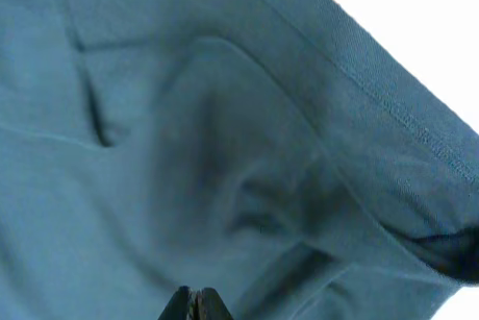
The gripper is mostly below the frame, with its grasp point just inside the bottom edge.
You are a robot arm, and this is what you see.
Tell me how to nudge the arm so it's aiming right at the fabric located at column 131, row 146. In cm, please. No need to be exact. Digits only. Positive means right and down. (-3, -1)
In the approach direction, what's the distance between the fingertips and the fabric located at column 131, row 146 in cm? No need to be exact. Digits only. 10
